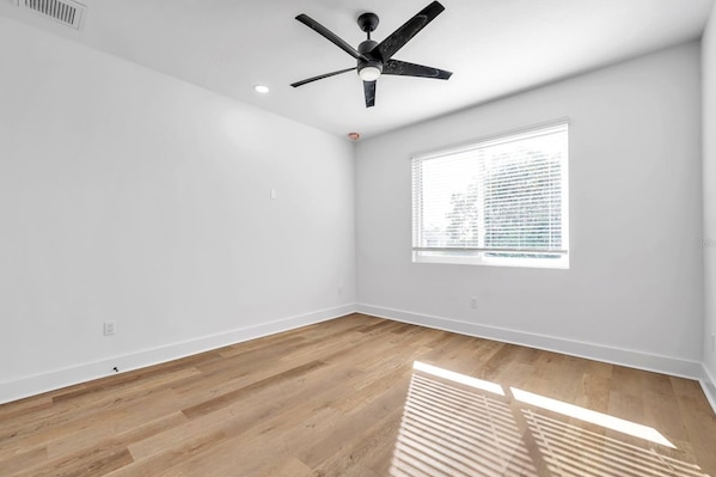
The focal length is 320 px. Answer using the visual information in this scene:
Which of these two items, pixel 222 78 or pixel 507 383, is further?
pixel 222 78

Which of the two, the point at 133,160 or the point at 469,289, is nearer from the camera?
the point at 133,160

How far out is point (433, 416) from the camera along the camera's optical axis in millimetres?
1937

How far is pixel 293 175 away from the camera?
13.3 feet

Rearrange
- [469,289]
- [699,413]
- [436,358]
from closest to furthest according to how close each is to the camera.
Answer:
[699,413], [436,358], [469,289]

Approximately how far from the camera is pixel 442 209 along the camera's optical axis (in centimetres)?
400

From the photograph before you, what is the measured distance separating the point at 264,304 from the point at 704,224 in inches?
158

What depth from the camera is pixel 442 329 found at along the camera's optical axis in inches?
152

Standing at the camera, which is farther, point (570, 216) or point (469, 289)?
point (469, 289)

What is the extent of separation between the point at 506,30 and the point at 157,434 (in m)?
3.48

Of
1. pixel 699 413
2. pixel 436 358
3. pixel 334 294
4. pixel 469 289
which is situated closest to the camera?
pixel 699 413

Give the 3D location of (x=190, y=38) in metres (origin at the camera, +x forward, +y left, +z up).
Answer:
(2.43, 1.28, 1.53)

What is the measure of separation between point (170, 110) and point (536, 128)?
3567 millimetres

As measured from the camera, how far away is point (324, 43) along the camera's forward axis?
8.07 feet

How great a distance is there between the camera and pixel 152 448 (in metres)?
1.62

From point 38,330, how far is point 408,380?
2739mm

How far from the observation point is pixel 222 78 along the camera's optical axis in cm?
301

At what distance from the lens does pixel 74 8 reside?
6.93 feet

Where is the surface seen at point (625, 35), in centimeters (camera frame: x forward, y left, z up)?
(240, -200, 152)

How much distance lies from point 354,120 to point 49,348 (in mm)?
3642

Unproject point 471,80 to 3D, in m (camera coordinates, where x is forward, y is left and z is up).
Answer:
(3.06, -1.09, 1.51)

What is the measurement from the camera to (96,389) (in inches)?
90.5

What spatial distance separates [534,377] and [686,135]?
2230 mm
